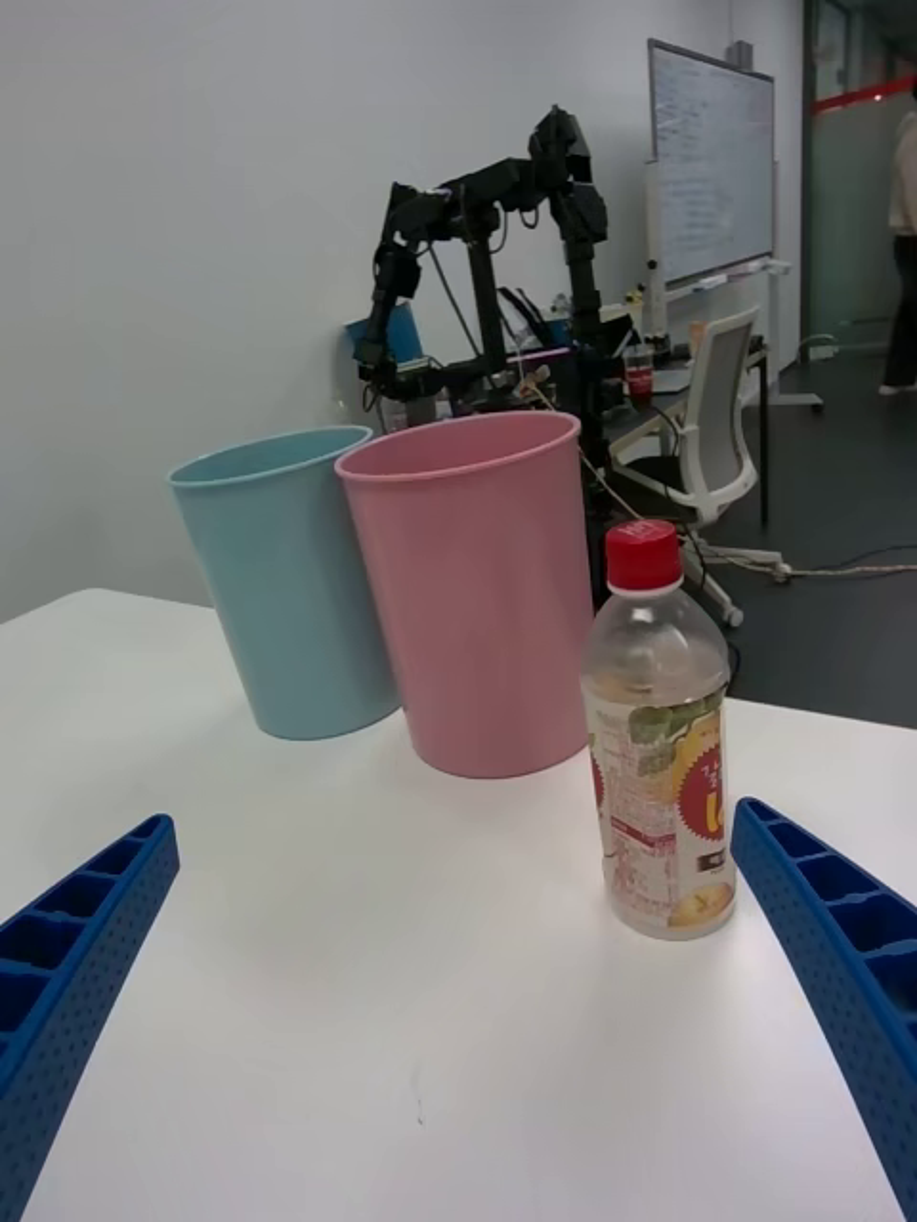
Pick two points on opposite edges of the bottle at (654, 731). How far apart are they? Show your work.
Physical size ~ 6.0 cm
Endpoints: (588, 733), (722, 729)
Size in pixels = sqrt((722 - 588)**2 + (733 - 729)**2) = 134 px
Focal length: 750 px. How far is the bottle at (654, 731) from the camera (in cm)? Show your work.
Depth = focal length * physical size / size in pixels = 750 * 6.0 / 134 = 33.6 cm
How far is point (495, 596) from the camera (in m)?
0.462
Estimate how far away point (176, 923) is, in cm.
44.8
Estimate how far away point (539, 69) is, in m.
2.802
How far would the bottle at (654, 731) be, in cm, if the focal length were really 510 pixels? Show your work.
Depth = focal length * physical size / size in pixels = 510 * 6.0 / 134 = 22.8 cm
